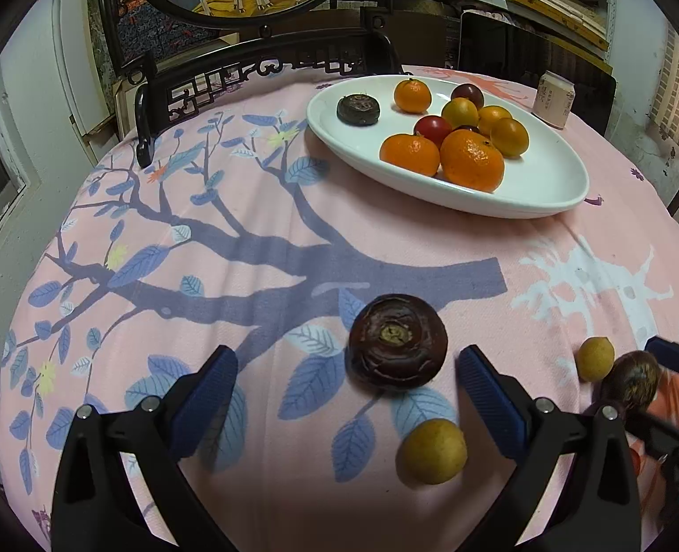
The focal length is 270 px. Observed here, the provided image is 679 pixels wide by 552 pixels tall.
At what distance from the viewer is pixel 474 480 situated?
0.079 metres

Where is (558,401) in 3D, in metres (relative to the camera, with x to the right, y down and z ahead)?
(0.107, 0.063, 0.091)

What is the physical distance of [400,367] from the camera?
0.310ft

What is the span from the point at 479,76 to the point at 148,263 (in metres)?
0.672

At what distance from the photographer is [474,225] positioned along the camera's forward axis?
0.157 metres

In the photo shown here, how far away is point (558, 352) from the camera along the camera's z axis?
0.346 feet

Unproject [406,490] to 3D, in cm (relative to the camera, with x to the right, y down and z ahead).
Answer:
(2.6, 8.5, 8.0)

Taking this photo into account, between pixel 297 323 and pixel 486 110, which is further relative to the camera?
pixel 486 110

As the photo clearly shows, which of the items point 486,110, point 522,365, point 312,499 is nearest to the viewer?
point 312,499

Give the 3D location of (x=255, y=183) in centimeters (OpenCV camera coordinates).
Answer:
(-6.2, -6.8, 18.6)

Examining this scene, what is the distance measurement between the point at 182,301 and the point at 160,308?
16 mm

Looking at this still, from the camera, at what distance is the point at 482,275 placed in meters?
0.136

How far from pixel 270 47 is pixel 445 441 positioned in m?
0.431

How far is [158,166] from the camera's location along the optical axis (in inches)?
9.09

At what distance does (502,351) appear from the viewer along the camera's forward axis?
0.111 meters

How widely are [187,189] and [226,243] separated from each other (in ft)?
0.287

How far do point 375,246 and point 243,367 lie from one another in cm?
9.2

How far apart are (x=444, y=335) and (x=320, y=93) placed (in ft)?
0.765

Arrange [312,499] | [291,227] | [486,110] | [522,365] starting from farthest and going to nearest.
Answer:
[486,110], [291,227], [522,365], [312,499]

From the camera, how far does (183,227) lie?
0.167 metres

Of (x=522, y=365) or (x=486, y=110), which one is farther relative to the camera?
(x=486, y=110)

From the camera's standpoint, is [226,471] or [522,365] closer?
[226,471]

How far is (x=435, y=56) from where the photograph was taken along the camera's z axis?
2.578 feet
